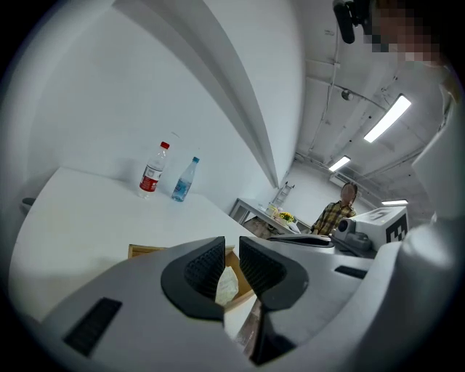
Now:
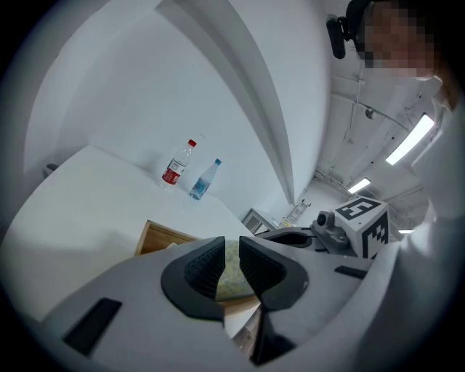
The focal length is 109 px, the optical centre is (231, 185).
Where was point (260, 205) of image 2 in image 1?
[245, 194]
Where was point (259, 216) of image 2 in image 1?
[246, 204]
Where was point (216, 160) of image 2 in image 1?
[194, 159]
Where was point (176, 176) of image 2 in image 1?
[154, 182]
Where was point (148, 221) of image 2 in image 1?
[130, 246]
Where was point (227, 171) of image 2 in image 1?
[207, 166]
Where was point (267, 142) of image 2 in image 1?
[245, 132]
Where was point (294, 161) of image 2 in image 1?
[274, 147]
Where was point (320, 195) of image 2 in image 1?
[302, 175]
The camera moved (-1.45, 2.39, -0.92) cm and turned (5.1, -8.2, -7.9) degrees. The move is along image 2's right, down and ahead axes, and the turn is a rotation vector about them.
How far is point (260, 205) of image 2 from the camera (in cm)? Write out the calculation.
Same point in image 1: (245, 194)
Lens distortion: small
With the camera's turn undone = (245, 194) rotated by (-5.1, 8.2, 7.9) degrees = (259, 207)
Shift in y = 207 - 205 = 2 px, too small to triangulate
Estimated depth ≈ 165.6 cm
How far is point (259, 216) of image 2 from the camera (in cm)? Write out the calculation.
Same point in image 1: (246, 204)
Lens distortion: small
With the camera's turn undone = (246, 204) rotated by (-5.1, 8.2, 7.9) degrees = (259, 218)
Shift in y = 218 - 216 = 2 px, too small to triangulate
Estimated depth ≈ 142.0 cm
